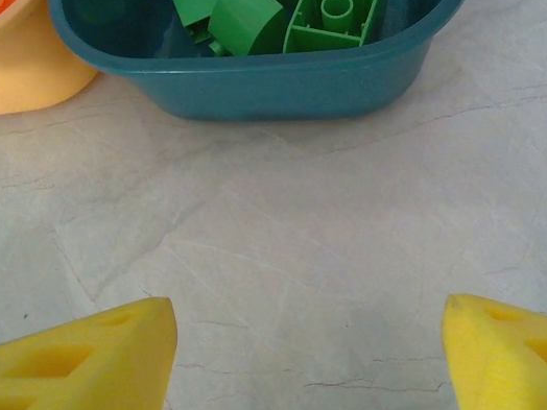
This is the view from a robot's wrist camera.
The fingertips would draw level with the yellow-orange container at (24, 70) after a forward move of 116 mm.
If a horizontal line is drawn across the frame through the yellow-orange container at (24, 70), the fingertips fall below it.
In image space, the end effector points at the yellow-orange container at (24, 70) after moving up.
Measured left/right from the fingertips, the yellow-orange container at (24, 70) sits 128 mm to the left.
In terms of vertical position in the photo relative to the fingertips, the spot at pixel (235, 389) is further down.
